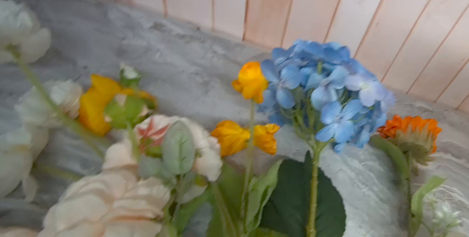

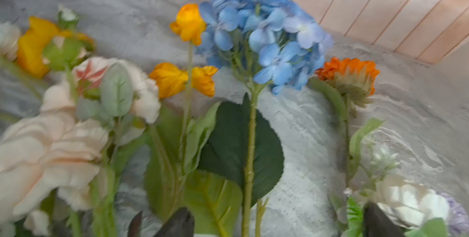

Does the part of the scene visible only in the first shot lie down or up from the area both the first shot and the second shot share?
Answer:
up
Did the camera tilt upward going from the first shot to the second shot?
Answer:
no
